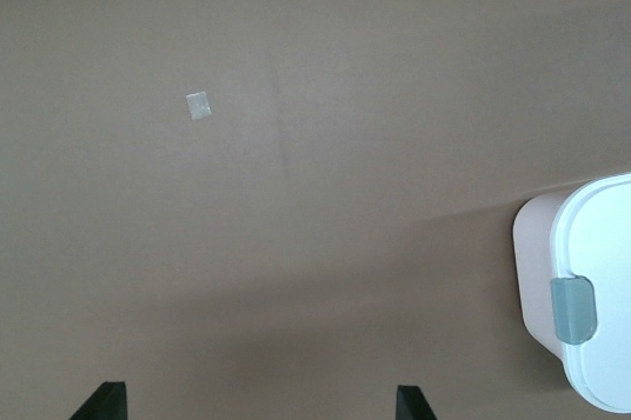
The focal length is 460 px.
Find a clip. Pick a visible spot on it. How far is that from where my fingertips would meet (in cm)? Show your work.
Where the fingertips would meet: pixel (263, 395), depth ≈ 16.4 cm
Clip: pixel (573, 310), depth ≈ 43.3 cm
Ahead = object depth - fingertip depth = 43.3 - 16.4 = 26.9 cm
Right of the fingertips ≈ 28.0 cm
Down from the fingertips ≈ 2.1 cm
Straight-line distance = sqrt(ahead^2 + right^2 + down^2) = sqrt(26.9^2 + 28.0^2 + 2.1^2) = 38.9 cm
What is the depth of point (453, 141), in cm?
56.4
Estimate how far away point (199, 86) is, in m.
0.548
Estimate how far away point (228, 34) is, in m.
0.543
